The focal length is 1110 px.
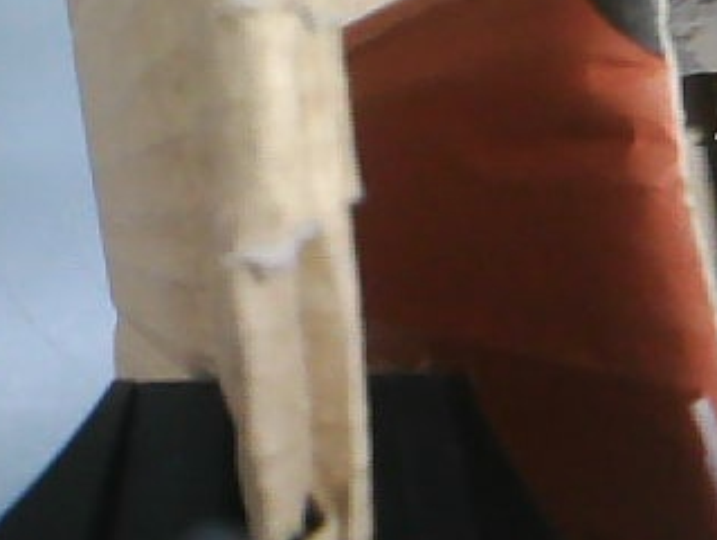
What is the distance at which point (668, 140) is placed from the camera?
0.145m

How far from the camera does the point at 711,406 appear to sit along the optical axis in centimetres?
14.8

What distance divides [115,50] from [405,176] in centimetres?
7.5

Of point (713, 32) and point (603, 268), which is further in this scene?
point (713, 32)

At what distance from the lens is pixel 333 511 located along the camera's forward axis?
8.7cm

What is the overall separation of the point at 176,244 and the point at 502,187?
63 millimetres

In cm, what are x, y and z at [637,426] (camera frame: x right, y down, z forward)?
(3.5, 2.0, 15.0)

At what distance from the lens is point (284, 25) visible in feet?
0.274

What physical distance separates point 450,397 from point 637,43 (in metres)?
0.064

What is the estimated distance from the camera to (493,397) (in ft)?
0.638

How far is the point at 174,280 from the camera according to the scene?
124mm

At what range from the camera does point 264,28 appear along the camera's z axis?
0.083m

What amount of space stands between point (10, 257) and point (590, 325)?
1.045 metres

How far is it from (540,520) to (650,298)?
5.6cm

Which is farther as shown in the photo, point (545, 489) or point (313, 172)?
point (545, 489)

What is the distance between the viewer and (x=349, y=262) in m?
0.089

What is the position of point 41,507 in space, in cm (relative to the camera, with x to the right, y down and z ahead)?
(-2.5, 1.8, 8.7)

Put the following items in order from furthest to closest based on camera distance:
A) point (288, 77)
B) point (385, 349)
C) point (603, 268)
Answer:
point (385, 349), point (603, 268), point (288, 77)

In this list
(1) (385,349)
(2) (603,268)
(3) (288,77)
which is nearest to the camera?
(3) (288,77)

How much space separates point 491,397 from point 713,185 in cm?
15.7

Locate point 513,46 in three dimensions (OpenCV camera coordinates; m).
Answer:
(0.022, -0.031, 0.154)

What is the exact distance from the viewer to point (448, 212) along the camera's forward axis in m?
0.191
